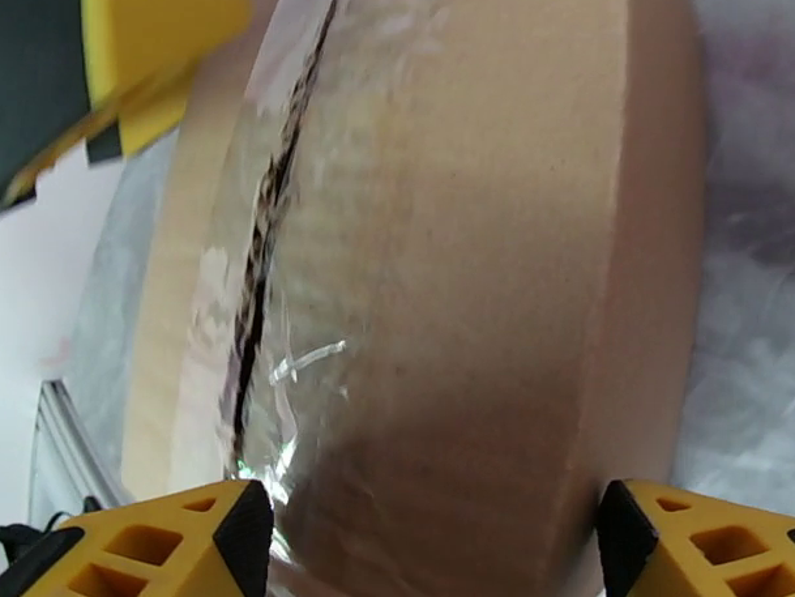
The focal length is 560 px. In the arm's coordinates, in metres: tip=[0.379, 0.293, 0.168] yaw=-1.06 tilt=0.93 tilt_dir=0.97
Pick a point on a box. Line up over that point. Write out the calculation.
Box: at (448, 238)
Spot straight below the gripper: (443, 509)
Gap right in the picture ≈ 0.008 m
Gap up in the picture ≈ 0.046 m
Picture right, in the arm's axes = (cos(yaw), sin(yaw)) = (cos(-1.06), sin(-1.06)) = (0.489, -0.872)
Picture up, in the arm's axes = (-sin(yaw), cos(yaw)) = (0.872, 0.489)
Move = gap right * picture right + gap up * picture up = 0.008 * (0.489, -0.872) + 0.046 * (0.872, 0.489) = (0.044, 0.016) m
New position = tip + move = (0.379, 0.293) + (0.044, 0.016) = (0.423, 0.309) m
Length of the move = sqrt(0.044^2 + 0.016^2) = 0.047 m
Lined up before the move (within 0.02 m)? 0.047 >= 0.02, so no
